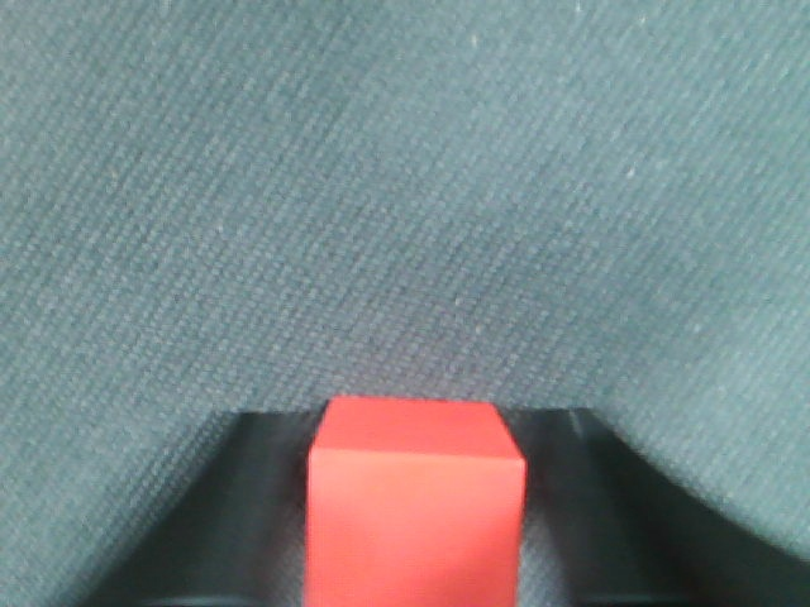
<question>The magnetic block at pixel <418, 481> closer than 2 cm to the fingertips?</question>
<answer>No</answer>
